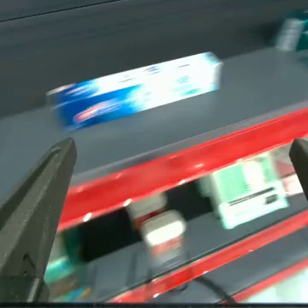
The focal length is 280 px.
Prompt: Could you estimate how far the blue toothpaste box @ (x=139, y=86) is from the camera?
Response: 335 millimetres

Prompt: How far from the camera would you say the surface at (x=221, y=49) is?
Response: 460 millimetres

Prompt: The surface at (x=173, y=124) and the surface at (x=245, y=74): which is further from the camera?
Response: the surface at (x=245, y=74)

Prompt: How far from the camera would you say the surface at (x=293, y=191) is?
Response: 738 millimetres

